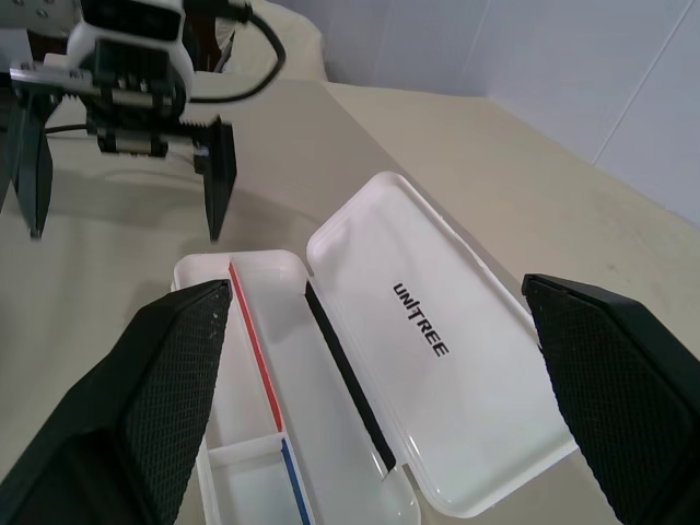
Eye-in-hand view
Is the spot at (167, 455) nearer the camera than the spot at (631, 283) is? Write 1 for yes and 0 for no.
1
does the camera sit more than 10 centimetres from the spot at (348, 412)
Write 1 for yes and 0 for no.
1
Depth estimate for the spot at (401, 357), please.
approx. 23.4 centimetres
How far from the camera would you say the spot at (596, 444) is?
approx. 7.4 centimetres
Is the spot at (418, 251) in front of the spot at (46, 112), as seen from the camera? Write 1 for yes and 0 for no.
0
